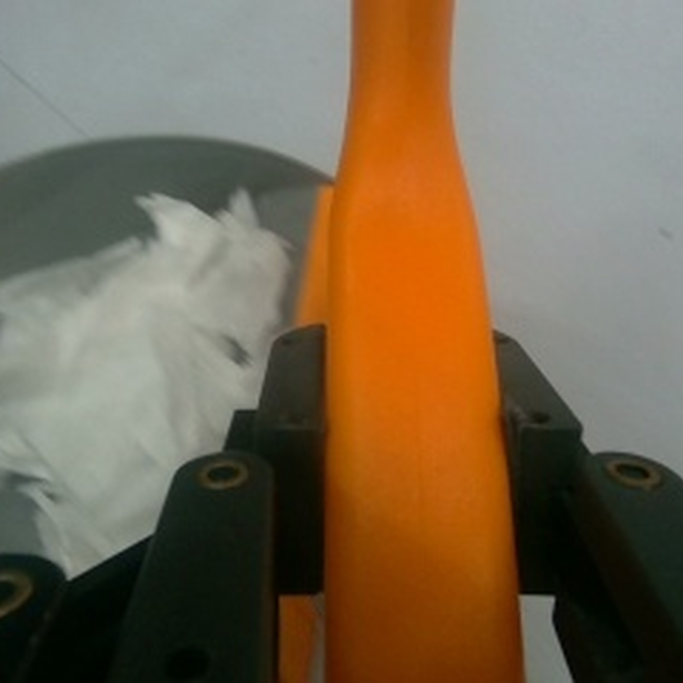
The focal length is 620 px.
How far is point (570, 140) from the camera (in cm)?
19.3
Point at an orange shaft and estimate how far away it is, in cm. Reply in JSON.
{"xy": [422, 556], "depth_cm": 7.1}
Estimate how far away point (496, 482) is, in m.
0.076
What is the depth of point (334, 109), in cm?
22.1
